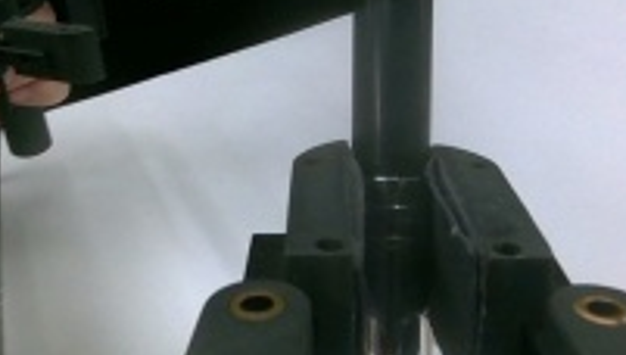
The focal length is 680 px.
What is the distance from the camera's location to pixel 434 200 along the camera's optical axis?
8.5 centimetres

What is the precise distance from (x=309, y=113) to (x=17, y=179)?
20.7 centimetres

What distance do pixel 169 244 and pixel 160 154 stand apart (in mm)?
96

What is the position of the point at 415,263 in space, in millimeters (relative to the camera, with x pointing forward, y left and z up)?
(89, -14, -11)

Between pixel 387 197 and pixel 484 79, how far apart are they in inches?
15.67

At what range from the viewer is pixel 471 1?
1.842 feet

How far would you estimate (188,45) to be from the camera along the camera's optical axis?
1000mm

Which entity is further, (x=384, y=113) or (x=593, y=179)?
(x=593, y=179)

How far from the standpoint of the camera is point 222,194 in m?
0.413

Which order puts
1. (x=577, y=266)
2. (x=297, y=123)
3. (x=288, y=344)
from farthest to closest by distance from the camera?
(x=297, y=123)
(x=577, y=266)
(x=288, y=344)

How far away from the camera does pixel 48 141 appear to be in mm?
390

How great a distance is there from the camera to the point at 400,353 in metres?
0.088

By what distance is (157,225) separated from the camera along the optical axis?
0.399 meters

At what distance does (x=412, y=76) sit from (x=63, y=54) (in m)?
0.222

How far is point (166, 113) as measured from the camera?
504 millimetres

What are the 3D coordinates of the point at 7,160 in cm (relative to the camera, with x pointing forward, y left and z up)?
(49.4, 22.1, 1.3)

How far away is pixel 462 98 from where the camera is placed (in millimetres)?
449

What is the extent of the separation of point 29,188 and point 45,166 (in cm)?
2.4

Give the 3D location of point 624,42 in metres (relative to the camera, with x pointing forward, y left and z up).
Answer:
(0.469, -0.220, 0.096)

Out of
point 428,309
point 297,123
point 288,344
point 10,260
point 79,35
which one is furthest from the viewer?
point 297,123

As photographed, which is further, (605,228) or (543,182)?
(543,182)

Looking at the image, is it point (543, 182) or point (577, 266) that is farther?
point (543, 182)

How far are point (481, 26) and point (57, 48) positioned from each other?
353 mm
